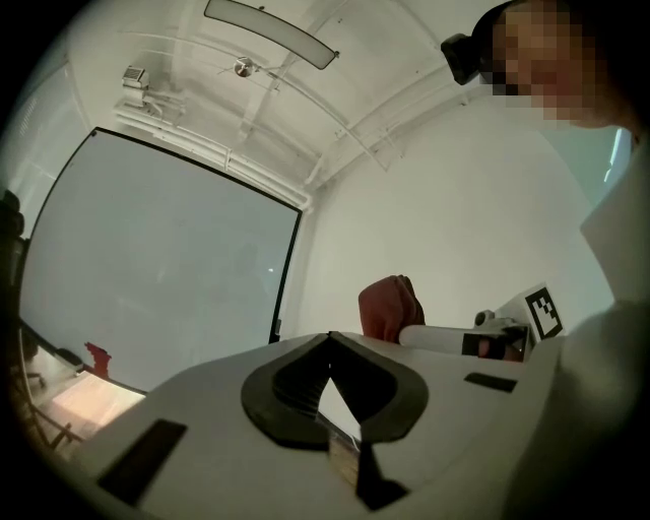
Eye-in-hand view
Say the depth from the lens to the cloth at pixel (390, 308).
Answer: 0.14 metres.
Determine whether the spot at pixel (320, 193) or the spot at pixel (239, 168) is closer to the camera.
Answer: The spot at pixel (239, 168).
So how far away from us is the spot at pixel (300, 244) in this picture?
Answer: Maybe 2.49 metres.
